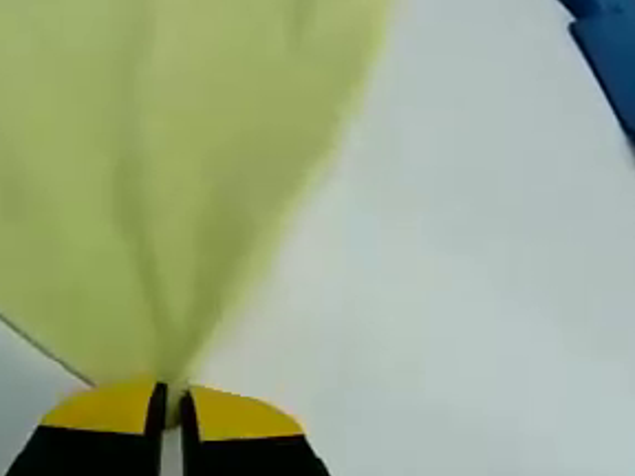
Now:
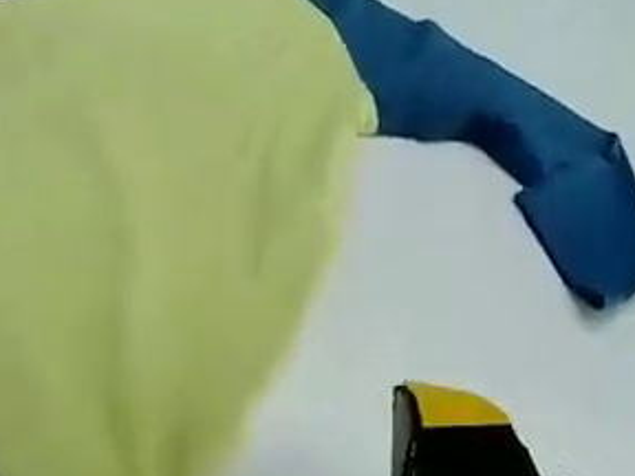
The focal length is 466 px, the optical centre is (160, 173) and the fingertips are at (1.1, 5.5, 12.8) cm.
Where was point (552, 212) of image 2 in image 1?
[608, 51]
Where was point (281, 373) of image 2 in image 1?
[329, 167]
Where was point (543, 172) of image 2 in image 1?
[598, 6]
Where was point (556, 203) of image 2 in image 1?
[612, 44]
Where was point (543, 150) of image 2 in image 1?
out of view
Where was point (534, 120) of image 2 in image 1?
out of view
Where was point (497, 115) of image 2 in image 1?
out of view
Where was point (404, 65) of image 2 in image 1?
out of view
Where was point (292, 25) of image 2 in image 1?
out of view
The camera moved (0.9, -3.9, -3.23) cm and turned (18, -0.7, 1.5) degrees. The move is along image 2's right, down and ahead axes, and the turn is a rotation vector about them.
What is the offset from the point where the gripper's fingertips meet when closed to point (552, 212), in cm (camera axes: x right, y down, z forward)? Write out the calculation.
Same point in image 1: (608, 51)
Lens distortion: too large to triangulate
Depth ≈ 18.6 cm
Right of the camera ≈ 21.2 cm
Down from the camera ≈ 2.1 cm
From the fingertips = (right, down, depth) - fingertips = (21.2, 2.1, 18.6) - (1.1, 5.5, 12.8) = (20.1, -3.4, 5.8) cm
Between the fingers? no
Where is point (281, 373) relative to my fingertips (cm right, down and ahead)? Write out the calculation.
Same point in image 1: (329, 167)
Lens distortion: significant, but it mostly cancels in the depth
Without the rotation = (329, 167) rotated by (-18, 0.7, -1.5) degrees = (345, 313)
Parallax in x = 345 - 281 = 64 px
Pixels from centre = 345 - 160 = 185 px
Depth = (focal length * move right - pixels from centre * move ahead) / parallax = (466 * 0.9 - 185 * (-3.23)) / 64 = (419.4 - (-597.55)) / 64 = 1016.95 / 64 = 15.9 cm
Right of the camera ≈ 4.5 cm
Down from the camera ≈ 7.5 cm
From the fingertips = (right, down, depth) - fingertips = (4.5, 7.5, 15.9) - (1.1, 5.5, 12.8) = (3.4, 2.0, 3.1) cm
Between the fingers? no
